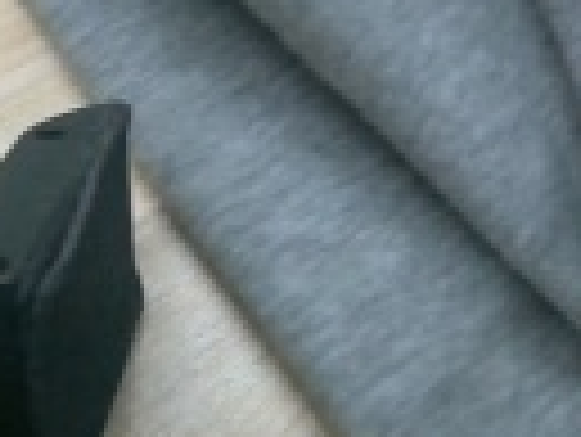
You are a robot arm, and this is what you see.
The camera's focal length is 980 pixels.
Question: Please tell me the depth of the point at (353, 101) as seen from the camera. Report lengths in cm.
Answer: 10.1

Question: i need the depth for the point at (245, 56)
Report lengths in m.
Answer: 0.112

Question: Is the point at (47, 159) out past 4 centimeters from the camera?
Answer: Yes.

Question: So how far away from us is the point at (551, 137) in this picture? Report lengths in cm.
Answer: 9.9

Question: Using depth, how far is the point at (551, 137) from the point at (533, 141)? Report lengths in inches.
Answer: 0.1

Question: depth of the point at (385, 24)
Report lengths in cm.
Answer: 9.8

